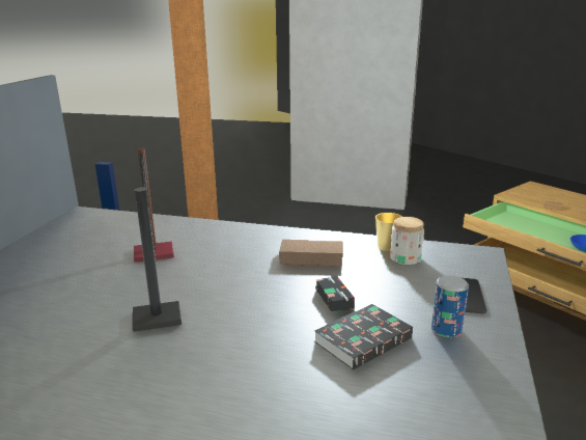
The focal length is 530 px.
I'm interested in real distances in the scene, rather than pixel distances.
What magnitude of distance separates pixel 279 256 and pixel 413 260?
0.366m

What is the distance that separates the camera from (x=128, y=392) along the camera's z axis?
993 mm

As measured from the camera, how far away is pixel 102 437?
89.1cm

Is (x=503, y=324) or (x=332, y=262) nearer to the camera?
(x=503, y=324)

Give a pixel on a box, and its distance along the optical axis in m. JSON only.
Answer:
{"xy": [311, 252], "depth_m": 1.455}

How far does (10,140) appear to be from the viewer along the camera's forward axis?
1.580 metres

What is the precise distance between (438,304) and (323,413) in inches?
14.21

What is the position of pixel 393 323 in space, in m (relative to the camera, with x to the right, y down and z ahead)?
(0.219, 0.225, 1.156)

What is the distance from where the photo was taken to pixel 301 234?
1.667 metres

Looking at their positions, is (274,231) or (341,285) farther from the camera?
(274,231)

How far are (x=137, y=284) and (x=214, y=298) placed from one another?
8.74 inches

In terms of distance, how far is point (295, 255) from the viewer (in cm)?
146.3

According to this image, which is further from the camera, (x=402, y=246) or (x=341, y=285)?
(x=402, y=246)

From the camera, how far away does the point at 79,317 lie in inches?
48.60

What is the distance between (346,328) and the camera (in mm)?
1139

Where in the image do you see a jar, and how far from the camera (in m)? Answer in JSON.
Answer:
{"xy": [407, 241], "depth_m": 1.433}

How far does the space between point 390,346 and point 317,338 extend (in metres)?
0.152

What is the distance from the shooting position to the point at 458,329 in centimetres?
114.5

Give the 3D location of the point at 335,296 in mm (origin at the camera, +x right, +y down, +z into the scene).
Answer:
(101, 181, 1258)
